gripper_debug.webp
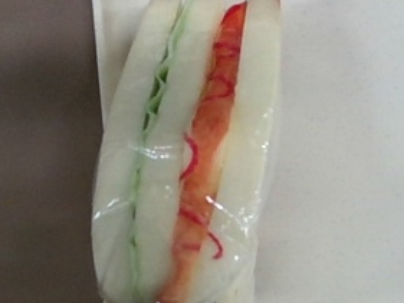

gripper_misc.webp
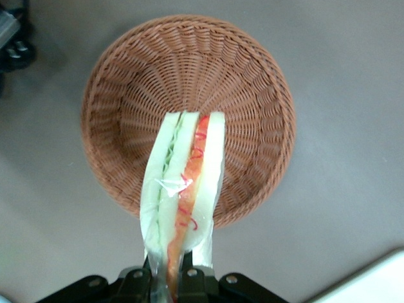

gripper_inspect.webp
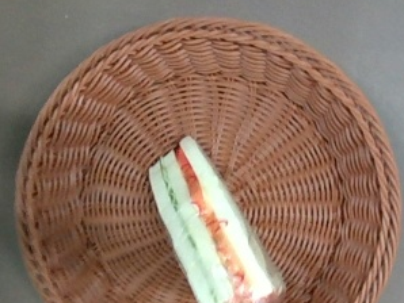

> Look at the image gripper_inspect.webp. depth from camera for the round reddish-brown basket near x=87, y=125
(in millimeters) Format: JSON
{"answer_mm": 429}
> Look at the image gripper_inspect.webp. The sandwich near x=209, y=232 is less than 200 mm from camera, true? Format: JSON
{"answer": false}
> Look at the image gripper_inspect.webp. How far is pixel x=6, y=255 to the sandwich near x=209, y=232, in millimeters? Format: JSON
{"answer_mm": 214}
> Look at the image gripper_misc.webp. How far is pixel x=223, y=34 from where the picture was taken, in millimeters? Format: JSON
{"answer_mm": 310}
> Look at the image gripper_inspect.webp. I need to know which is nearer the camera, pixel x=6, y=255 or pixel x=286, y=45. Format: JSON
{"answer": "pixel x=286, y=45"}
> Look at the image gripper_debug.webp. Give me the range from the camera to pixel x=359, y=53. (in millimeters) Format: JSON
{"answer_mm": 220}
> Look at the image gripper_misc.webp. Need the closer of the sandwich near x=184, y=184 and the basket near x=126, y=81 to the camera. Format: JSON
{"answer": "sandwich"}
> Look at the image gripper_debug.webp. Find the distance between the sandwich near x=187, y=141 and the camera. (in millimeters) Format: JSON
{"answer_mm": 143}
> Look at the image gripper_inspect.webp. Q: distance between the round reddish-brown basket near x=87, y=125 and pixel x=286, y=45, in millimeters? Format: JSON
{"answer_mm": 168}
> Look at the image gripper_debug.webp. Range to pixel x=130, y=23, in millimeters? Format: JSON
{"answer_mm": 218}
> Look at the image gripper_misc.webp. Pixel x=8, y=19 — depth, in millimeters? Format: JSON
{"answer_mm": 306}
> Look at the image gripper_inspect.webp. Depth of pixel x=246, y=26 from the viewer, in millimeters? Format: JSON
{"answer_mm": 382}
